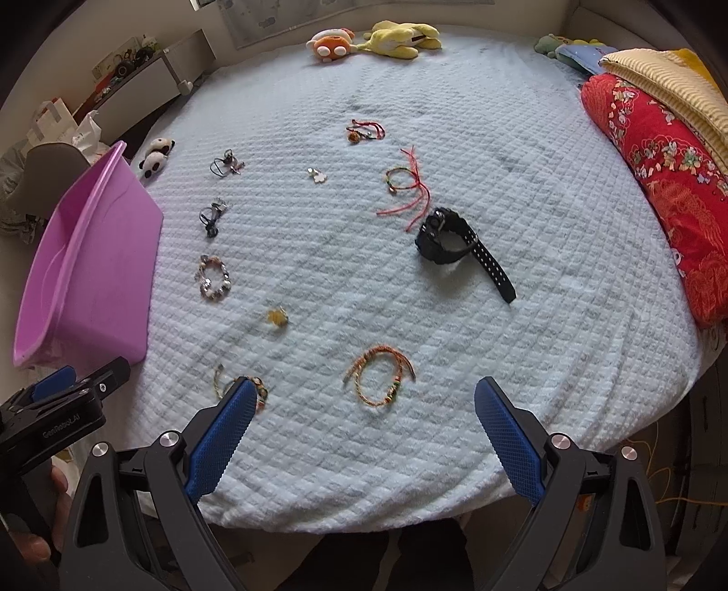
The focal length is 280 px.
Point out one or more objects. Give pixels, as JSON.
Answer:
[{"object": "orange woven bracelet", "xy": [379, 377]}, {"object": "black watch", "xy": [449, 241]}]

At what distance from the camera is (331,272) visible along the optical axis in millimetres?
320

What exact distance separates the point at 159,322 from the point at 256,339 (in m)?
0.177

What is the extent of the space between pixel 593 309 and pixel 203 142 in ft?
2.620

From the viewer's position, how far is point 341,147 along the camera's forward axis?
1.315ft

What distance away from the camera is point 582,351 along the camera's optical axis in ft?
0.804

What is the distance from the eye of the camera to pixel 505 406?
90 millimetres

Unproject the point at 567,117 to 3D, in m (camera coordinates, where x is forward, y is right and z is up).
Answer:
(0.408, 0.477, 0.458)

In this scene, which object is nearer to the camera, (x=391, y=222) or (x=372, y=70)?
(x=391, y=222)

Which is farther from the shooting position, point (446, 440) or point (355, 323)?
point (355, 323)

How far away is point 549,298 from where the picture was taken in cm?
27.6

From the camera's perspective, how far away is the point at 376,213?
1.101ft

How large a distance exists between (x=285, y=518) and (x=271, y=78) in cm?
99.7

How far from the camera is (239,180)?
1.339 ft

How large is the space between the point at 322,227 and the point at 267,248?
0.078m

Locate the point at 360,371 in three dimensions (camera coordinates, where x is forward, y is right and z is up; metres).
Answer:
(0.273, -0.005, -0.060)

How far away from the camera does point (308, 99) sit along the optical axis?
481mm

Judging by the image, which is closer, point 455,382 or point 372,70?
point 455,382
